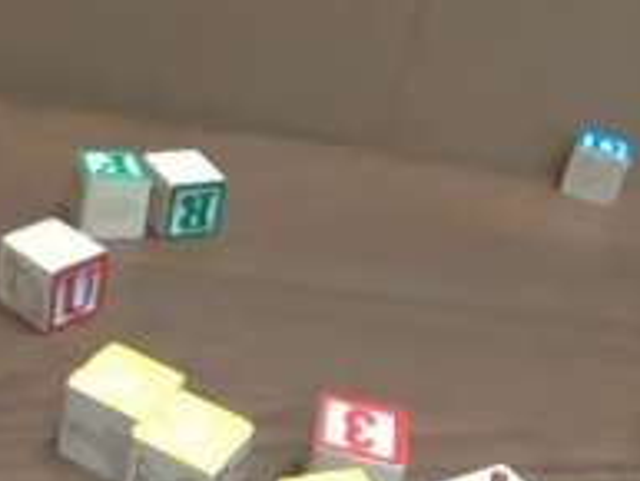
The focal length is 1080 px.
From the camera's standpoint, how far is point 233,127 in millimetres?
638

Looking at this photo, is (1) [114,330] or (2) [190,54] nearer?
(1) [114,330]

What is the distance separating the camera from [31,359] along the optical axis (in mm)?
395

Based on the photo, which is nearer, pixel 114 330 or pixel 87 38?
pixel 114 330

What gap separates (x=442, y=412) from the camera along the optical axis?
427 mm

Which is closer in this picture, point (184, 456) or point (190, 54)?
point (184, 456)

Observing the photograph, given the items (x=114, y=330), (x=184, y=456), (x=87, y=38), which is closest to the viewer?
(x=184, y=456)

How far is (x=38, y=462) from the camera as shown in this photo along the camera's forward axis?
34.8 cm

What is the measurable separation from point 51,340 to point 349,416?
125mm

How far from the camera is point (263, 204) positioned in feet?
1.81

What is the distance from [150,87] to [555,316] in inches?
10.36

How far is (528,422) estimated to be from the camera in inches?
17.10

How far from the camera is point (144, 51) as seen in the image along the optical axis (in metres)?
0.61

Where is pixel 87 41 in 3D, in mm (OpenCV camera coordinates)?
(-133, -113, 606)

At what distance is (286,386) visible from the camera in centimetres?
41.9

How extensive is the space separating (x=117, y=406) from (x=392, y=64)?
347 mm

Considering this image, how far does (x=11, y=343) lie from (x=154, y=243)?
107 mm

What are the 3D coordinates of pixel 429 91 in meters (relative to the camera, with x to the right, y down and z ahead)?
(0.060, -0.086, 0.640)

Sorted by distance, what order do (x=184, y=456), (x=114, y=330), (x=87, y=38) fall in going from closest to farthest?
(x=184, y=456), (x=114, y=330), (x=87, y=38)

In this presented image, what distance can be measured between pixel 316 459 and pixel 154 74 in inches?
13.17

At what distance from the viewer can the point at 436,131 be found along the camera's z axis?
65.2 cm

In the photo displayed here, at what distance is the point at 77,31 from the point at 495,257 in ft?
0.86

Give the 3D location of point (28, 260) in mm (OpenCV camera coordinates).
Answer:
(-113, 8, 404)
